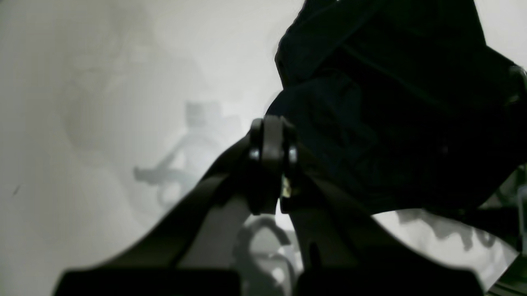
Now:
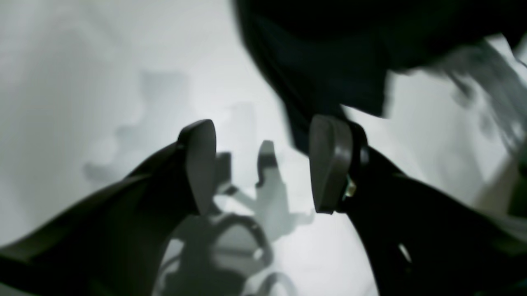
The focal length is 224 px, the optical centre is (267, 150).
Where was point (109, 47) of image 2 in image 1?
[234, 77]
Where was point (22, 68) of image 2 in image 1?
[176, 86]
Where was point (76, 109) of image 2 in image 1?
[205, 117]
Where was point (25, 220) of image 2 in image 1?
[157, 191]
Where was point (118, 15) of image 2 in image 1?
[243, 56]
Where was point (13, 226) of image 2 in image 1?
[149, 194]
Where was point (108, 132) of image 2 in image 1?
[224, 135]
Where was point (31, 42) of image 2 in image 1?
[185, 69]
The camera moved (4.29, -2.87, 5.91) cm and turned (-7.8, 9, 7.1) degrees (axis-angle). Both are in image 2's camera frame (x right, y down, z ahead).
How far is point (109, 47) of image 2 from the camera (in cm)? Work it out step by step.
Match in image 1: (234, 77)
Lens distortion: small
With the camera's turn undone = (234, 77) rotated by (7.8, -9, -7.1) degrees = (182, 45)
Parallax in x = 182 − 109 = 73 px
Pixels from centre = 182 − 267 = -85 px
Depth = (focal length × move right − pixels from centre × move ahead) / parallax = (224 × 4.29 − (-85) × 5.91) / 73 = (960.96 − (-502.35)) / 73 = 1463.31 / 73 = 20.0 cm
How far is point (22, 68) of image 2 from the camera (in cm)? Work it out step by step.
Match in image 1: (176, 86)
Lens distortion: too large to triangulate
Estimated depth ≈ 18.7 cm
